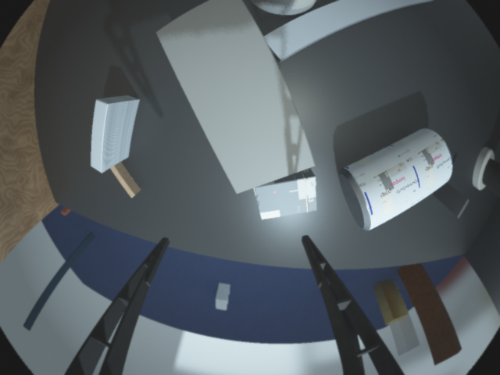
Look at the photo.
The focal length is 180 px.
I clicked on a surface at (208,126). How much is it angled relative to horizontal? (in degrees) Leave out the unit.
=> 0
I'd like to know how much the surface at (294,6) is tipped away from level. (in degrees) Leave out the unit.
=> 90
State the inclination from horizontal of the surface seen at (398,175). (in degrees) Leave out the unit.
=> 43
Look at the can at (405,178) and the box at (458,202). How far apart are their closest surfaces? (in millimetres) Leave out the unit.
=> 79
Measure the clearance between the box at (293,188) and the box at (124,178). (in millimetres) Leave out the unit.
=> 149
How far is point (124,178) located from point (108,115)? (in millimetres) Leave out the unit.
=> 92
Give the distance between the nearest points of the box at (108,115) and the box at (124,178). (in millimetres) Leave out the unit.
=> 9
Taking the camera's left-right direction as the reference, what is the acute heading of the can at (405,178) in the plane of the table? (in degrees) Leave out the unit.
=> 29
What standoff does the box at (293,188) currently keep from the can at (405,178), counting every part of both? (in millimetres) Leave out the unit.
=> 26
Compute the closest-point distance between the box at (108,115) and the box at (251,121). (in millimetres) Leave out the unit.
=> 70
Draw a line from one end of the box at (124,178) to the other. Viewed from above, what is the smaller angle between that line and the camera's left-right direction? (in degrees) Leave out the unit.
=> 60
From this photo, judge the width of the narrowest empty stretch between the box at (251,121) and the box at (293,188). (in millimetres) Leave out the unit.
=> 14
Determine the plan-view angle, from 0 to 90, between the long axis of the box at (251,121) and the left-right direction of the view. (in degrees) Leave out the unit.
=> 66
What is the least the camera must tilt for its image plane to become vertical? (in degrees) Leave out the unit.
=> 62
